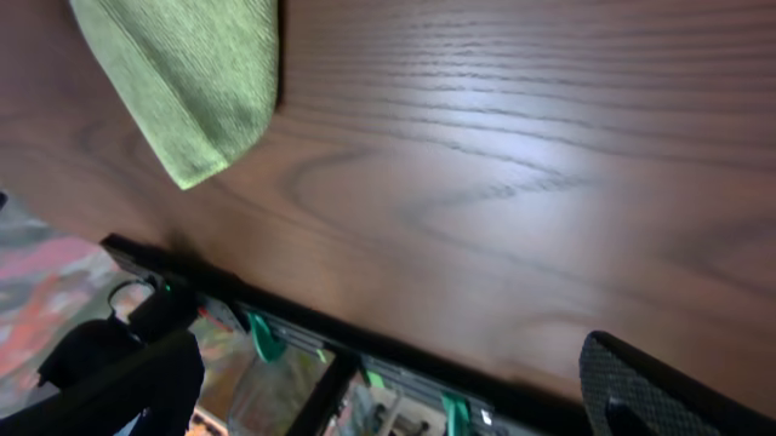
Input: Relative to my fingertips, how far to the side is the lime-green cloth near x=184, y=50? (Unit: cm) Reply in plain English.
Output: Maybe 10.4 centimeters to the left.
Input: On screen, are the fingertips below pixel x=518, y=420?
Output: No.
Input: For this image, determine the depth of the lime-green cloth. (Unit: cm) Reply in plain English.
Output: That's 20.1 centimeters.
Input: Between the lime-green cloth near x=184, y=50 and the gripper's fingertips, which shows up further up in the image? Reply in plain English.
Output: The lime-green cloth near x=184, y=50 is further up in the image.
